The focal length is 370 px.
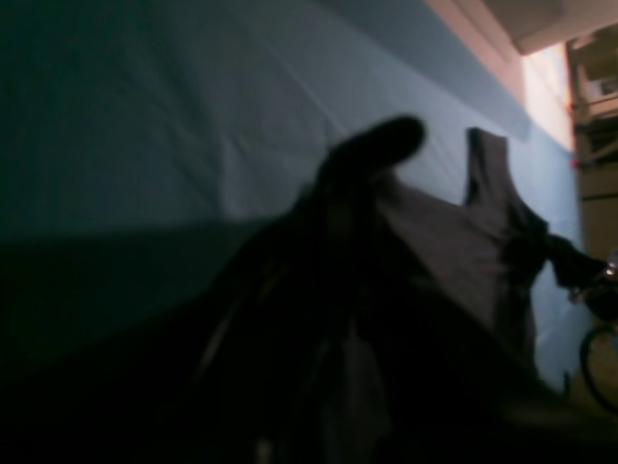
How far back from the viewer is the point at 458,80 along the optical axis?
1.623 feet

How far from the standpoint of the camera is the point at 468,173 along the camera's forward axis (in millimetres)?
478

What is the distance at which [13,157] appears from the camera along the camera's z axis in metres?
0.17

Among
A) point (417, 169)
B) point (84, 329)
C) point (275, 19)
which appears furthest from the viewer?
point (417, 169)

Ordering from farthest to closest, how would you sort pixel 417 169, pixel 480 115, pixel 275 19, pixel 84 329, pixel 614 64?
pixel 614 64 → pixel 480 115 → pixel 417 169 → pixel 275 19 → pixel 84 329

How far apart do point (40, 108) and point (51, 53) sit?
0.03 metres

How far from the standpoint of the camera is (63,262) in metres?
0.17

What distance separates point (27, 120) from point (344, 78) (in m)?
0.23

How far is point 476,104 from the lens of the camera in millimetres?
527

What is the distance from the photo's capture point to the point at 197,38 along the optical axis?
0.23 metres

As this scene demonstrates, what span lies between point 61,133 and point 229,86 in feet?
0.34

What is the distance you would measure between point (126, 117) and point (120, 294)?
9.1cm

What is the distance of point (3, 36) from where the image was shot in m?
0.17

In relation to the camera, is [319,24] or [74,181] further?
[319,24]

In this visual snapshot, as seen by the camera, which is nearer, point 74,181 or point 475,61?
point 74,181

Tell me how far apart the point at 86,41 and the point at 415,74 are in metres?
0.33

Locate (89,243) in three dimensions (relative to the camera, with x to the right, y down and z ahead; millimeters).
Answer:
(-103, 6, 181)

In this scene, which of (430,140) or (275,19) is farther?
(430,140)

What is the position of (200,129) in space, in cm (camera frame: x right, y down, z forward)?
(-6.4, -6.1, 22.6)

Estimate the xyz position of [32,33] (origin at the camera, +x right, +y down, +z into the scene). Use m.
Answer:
(-0.126, -0.090, 0.176)

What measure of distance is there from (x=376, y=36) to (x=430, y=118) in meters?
0.11

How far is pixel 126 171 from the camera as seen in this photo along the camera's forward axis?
19.7cm

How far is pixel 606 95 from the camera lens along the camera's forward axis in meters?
2.72
